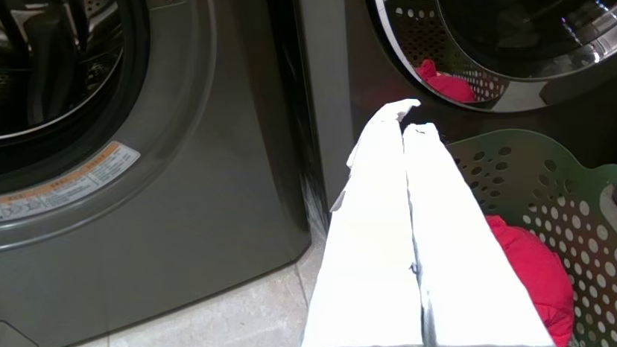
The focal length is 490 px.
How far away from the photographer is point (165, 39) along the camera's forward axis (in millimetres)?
557

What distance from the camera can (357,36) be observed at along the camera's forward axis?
0.556 m

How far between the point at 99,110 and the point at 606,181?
0.624 meters

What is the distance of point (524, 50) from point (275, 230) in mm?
469

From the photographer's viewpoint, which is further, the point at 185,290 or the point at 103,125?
the point at 185,290

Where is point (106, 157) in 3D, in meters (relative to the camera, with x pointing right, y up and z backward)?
(-0.254, 0.021, -0.641)

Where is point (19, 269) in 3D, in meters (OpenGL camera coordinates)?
(-0.384, -0.128, -0.691)

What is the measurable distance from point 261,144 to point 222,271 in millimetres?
280

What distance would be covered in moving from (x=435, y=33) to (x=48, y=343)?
76.9cm

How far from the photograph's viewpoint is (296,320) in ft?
2.724

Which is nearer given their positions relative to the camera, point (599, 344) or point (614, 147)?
point (599, 344)

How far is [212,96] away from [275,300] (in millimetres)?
421

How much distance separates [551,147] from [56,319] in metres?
0.783

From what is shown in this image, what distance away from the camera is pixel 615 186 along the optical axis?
1.886 ft

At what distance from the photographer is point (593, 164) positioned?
2.787ft

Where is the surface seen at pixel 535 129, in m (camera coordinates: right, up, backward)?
(0.360, 0.069, -0.739)

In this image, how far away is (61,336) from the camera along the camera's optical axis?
83.1 cm

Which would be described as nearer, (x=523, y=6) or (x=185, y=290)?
(x=523, y=6)

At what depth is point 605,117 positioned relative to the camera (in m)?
0.762

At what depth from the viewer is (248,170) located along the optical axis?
27.22 inches

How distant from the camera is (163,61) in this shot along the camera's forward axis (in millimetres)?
574
